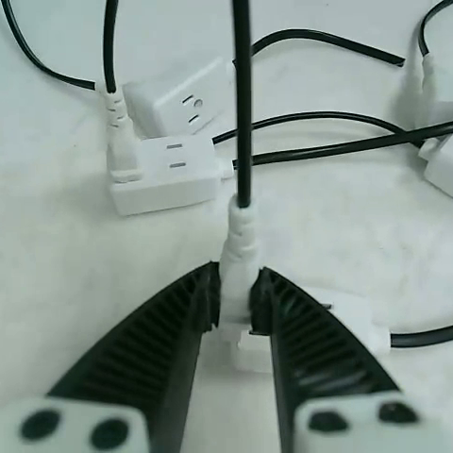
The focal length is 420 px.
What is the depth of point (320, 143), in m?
0.216
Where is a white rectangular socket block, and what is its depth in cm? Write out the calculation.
Location: (181, 169)
Edge pixels: (160, 138), (171, 208)
Apparent size = sqrt((171 - 160)**2 + (208 - 138)**2) = 71 px
True size ~ 3.1 cm
Distance from the camera = focal length * true size / apparent size = 420 * 3.1 / 71 = 18.3 cm
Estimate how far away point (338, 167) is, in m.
0.208
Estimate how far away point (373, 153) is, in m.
0.213
